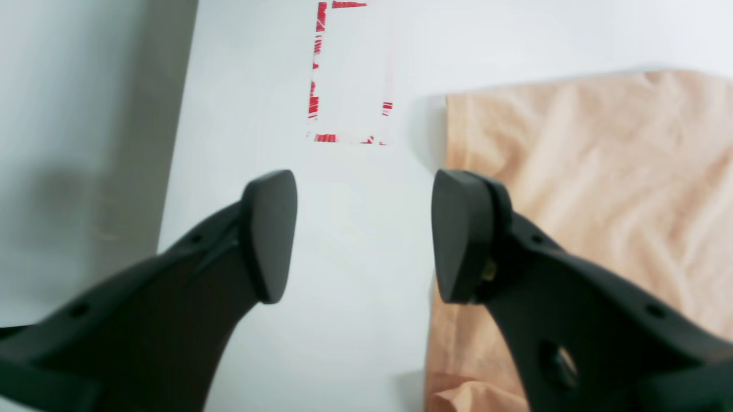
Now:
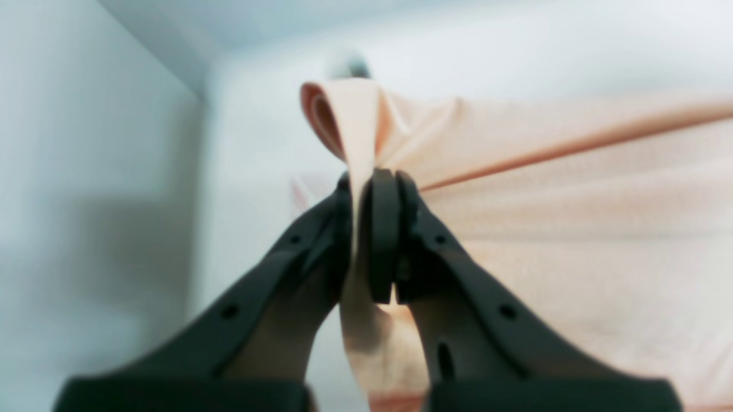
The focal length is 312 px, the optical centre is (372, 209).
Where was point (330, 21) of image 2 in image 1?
out of view
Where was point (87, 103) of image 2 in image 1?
out of view
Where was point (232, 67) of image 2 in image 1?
out of view
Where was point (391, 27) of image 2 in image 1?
out of view
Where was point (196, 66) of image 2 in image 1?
out of view
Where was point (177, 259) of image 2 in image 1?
[149, 92]
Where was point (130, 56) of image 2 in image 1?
out of view
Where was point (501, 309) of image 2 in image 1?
on the gripper
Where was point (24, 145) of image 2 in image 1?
out of view
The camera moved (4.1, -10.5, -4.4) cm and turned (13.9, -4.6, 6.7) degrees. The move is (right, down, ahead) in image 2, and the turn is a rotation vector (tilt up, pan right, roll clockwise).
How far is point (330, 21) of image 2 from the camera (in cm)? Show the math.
Match in image 1: out of view, so can't triangulate
Estimated depth ≈ 52.0 cm
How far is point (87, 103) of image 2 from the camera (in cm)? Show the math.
Match in image 1: out of view, so can't triangulate
Estimated depth ≈ 42.8 cm
